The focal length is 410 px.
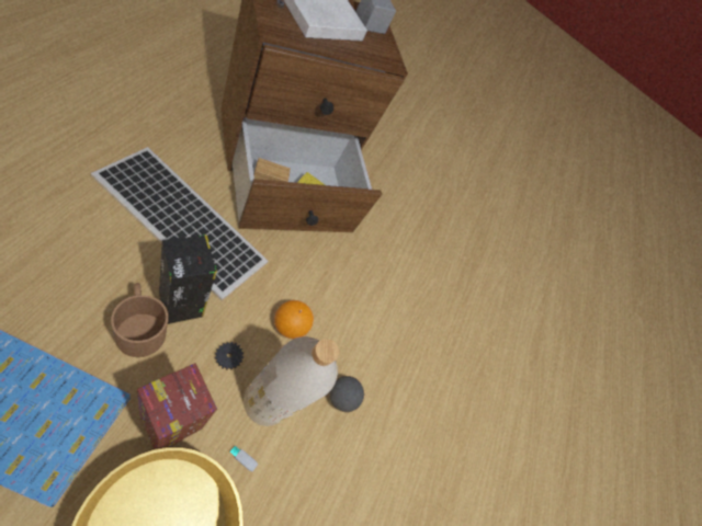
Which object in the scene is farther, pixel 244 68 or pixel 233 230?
pixel 233 230

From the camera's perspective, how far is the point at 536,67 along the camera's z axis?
194.1 centimetres

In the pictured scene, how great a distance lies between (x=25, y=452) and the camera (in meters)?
0.56

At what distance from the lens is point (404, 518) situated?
2.450ft

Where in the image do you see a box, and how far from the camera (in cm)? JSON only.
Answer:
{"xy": [185, 277], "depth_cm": 59.9}

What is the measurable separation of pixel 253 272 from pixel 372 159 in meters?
0.52

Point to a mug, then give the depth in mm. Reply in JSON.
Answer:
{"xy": [139, 324], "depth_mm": 718}

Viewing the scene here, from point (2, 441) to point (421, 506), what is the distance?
0.68 m

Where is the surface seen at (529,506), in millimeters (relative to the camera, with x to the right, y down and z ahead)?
(372, 509, 858)

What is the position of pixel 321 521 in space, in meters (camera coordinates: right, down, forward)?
(-0.049, 0.435, 0.692)

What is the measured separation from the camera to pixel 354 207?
35.55 inches

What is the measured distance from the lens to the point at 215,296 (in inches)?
31.50

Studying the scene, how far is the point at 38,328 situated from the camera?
2.164 feet

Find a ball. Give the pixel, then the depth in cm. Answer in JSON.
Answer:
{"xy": [347, 393], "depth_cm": 74.7}

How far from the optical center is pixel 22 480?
549mm

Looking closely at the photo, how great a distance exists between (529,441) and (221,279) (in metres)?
0.77

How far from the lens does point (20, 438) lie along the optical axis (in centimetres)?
56.8

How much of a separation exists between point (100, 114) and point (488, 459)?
1113mm

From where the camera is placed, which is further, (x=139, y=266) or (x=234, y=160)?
(x=234, y=160)

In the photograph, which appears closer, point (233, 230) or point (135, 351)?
point (135, 351)

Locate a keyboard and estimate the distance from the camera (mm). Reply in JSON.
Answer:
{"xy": [179, 215], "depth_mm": 831}
